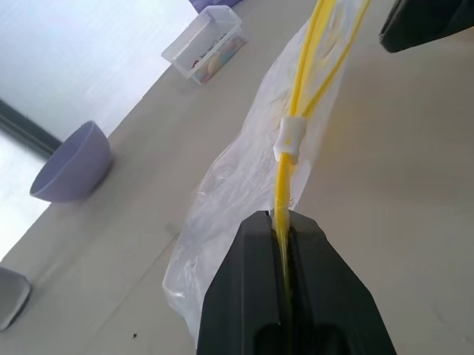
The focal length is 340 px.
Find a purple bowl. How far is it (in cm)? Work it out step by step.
Pixel: (78, 164)
Opposite edges: (44, 200), (106, 138)
Span in pixels = √((106 − 44)² + (200 − 138)²) = 88 px
Actual span ≈ 12.2 cm
Depth = focal length × actual span ÷ span in pixels = 340 × 12.2 ÷ 88 = 47.1 cm
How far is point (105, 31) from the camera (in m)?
0.763
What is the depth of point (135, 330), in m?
0.243
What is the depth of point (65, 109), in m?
0.783
